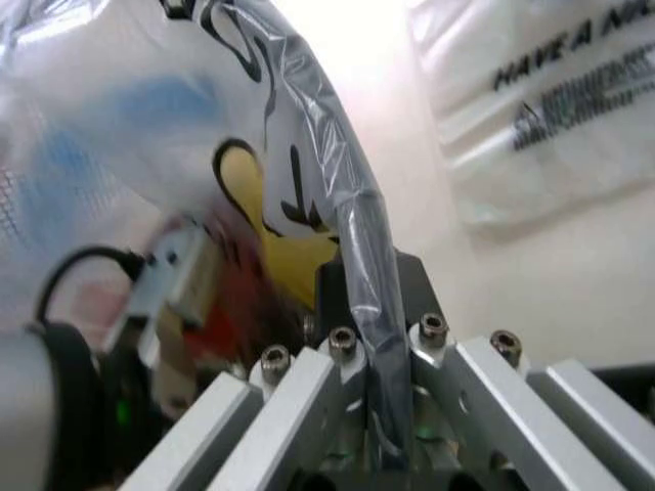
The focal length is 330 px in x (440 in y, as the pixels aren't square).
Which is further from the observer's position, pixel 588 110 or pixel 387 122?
pixel 387 122

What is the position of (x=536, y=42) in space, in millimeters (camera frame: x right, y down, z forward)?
(192, -140, 297)

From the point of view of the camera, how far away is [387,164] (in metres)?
0.405

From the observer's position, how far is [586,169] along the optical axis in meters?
0.322

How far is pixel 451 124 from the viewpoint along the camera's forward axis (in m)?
0.346

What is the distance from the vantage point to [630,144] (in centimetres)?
30.3

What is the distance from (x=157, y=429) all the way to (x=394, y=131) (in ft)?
1.073

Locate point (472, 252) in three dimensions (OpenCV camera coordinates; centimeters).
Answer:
(17.9, 0.4, 40.2)

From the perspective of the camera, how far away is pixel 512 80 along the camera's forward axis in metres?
0.314

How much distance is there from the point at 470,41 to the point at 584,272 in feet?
0.756

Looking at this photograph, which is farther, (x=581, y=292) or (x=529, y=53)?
(x=581, y=292)

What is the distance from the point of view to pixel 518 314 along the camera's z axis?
40.8 cm

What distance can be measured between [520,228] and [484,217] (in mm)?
41

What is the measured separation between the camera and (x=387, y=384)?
3.34 inches

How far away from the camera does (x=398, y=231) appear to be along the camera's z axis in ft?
1.414

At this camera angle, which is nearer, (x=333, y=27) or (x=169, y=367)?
(x=169, y=367)
